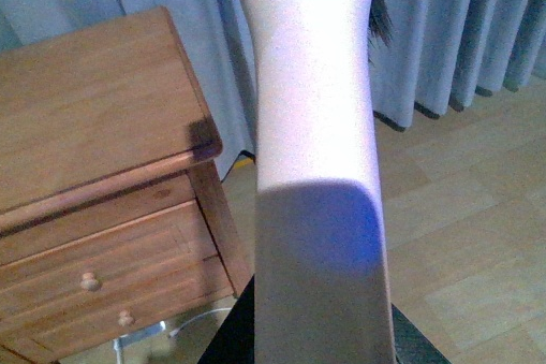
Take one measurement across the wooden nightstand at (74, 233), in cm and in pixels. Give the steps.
Actual size: about 52.5 cm
Opposite edges: (18, 48), (106, 340)
Size in pixels = sqrt((106 - 18)^2 + (340 - 48)^2) = 305 px
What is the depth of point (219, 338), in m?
0.076
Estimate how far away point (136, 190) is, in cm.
53.0
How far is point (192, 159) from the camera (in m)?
0.503
